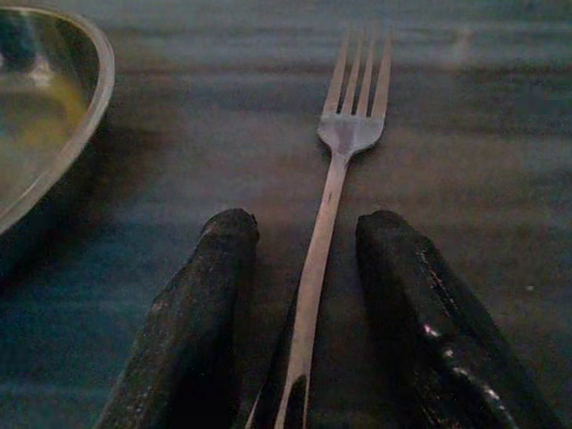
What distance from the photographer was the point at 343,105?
13.5 centimetres

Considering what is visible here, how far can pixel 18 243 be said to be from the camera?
0.317 feet

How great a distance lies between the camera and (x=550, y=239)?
0.10 m

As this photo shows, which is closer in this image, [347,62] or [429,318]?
[429,318]

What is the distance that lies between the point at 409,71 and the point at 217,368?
131 mm

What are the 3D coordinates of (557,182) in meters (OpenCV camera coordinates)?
(0.084, -0.008, 0.113)

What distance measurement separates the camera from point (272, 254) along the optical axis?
103mm

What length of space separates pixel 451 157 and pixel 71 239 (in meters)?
0.12

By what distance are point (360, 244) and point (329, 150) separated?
39 mm

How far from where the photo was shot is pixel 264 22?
0.17m

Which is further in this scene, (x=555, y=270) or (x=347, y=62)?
(x=347, y=62)

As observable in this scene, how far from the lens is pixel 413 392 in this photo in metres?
0.07

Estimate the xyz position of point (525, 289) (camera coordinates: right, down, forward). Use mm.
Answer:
(61, 21, 93)

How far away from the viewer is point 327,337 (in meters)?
0.09

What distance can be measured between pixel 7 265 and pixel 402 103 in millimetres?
137

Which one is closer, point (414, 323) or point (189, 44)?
point (414, 323)

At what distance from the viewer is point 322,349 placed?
0.280 ft
